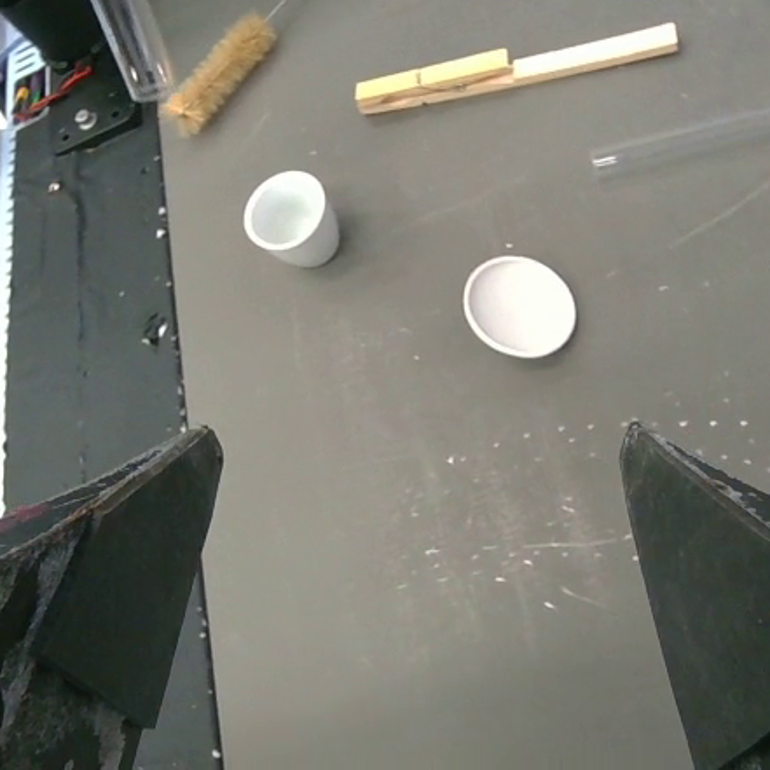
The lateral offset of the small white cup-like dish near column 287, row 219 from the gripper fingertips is 7 cm to the left.
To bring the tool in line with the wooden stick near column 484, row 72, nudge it right.
